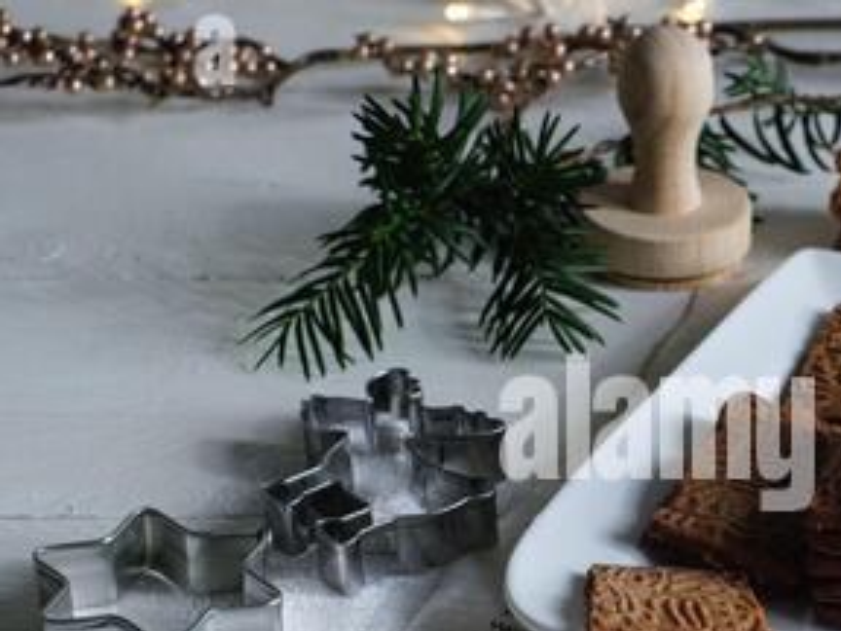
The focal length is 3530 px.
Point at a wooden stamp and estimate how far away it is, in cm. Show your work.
Position in the image: (667, 173)
Edge pixels: (664, 27), (673, 287)
Span in the image = √((673 − 664)² + (287 − 27)²) = 260 px
Physical span ≈ 9.6 cm
Depth = focal length × physical span / span in the image = 3530 × 9.6 / 260 = 130.3 cm
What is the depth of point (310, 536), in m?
1.145
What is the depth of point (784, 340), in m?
1.236
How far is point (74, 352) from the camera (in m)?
1.266
